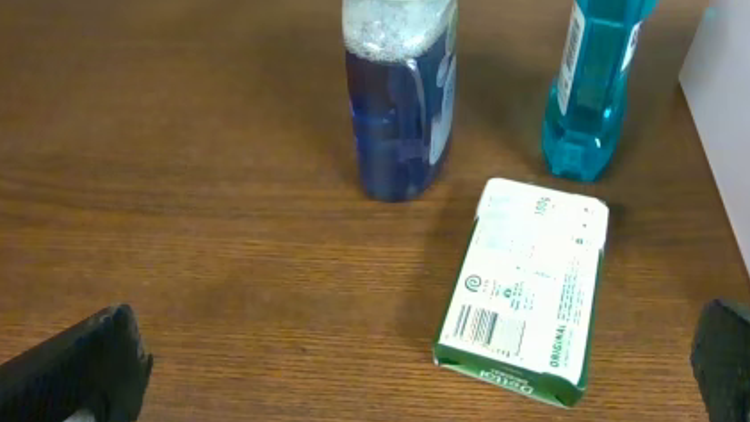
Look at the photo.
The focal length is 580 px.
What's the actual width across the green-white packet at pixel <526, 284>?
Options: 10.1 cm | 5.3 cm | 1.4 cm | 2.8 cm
5.3 cm

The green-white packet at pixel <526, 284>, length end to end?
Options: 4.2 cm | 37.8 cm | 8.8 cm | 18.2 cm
8.8 cm

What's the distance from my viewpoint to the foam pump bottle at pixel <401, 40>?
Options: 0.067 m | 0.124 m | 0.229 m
0.229 m

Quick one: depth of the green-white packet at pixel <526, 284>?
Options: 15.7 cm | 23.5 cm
23.5 cm

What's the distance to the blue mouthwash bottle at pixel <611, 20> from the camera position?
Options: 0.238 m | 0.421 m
0.238 m

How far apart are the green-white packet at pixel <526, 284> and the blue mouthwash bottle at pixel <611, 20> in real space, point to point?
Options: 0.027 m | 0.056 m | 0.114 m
0.114 m

